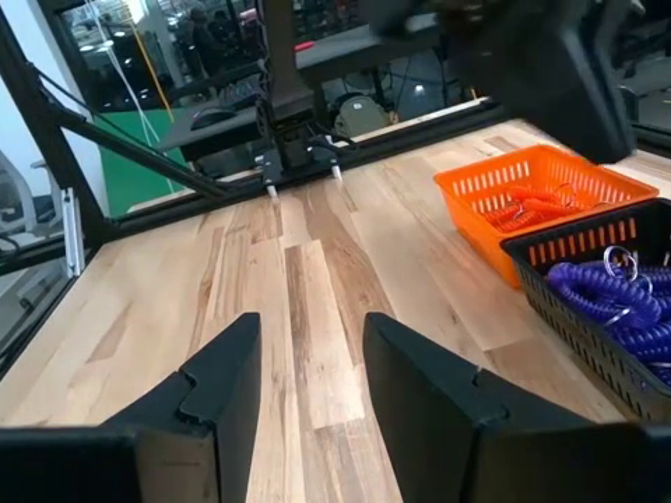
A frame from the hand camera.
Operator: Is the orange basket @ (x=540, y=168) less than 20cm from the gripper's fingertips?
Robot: no
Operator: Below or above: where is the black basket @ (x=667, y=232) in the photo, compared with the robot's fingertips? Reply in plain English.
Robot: In the photo, the black basket @ (x=667, y=232) is above the robot's fingertips.
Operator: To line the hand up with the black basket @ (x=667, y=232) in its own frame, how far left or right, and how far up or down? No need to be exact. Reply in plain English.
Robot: Shift 25cm right and 4cm down.
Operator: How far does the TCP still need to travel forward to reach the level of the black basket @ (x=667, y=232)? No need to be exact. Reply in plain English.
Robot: About 19cm.
